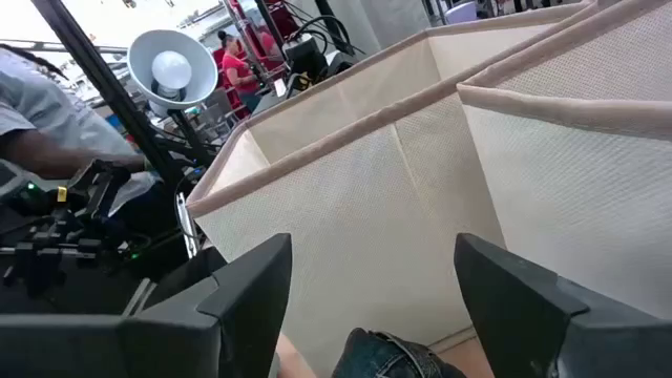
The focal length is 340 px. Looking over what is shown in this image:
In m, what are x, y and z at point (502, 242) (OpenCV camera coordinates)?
(0.127, 0.040, 0.265)

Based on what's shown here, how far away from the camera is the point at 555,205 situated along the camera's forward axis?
0.138m

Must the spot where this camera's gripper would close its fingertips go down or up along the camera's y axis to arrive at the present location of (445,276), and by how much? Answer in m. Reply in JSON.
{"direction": "down", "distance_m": 0.051}

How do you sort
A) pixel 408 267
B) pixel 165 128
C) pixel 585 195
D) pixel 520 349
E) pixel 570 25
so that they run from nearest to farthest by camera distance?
pixel 520 349 → pixel 585 195 → pixel 570 25 → pixel 408 267 → pixel 165 128

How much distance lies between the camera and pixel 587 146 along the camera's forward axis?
105 mm

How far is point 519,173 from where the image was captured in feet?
0.505

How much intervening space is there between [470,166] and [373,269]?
103 millimetres

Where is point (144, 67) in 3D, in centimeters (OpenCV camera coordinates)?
(-30.9, -19.5, 53.3)

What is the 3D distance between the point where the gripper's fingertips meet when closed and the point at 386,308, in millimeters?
185

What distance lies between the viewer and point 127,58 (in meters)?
0.521

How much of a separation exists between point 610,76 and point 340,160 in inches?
6.52

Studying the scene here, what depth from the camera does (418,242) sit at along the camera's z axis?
255 mm

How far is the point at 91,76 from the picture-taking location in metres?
0.662

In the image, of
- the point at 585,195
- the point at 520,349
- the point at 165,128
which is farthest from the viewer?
the point at 165,128

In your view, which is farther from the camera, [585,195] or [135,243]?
[135,243]

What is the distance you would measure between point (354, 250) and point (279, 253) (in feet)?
0.540

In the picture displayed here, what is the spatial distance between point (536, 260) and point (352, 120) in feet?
1.237

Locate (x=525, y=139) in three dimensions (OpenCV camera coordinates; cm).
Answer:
(7.5, -2.1, 13.6)

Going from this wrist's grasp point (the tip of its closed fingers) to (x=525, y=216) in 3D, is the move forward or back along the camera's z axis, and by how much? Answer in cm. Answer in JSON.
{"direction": "forward", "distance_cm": 6.1}

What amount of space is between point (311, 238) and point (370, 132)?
0.277 feet

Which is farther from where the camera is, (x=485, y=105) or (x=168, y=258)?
(x=168, y=258)

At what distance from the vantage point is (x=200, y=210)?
222mm

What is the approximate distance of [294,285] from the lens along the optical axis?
254 millimetres

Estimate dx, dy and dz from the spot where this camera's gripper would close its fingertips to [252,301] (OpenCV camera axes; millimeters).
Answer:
(-29, 5, -37)

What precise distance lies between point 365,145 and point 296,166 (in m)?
0.047

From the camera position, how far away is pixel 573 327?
5.8 centimetres

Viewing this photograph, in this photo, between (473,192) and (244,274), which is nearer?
(244,274)
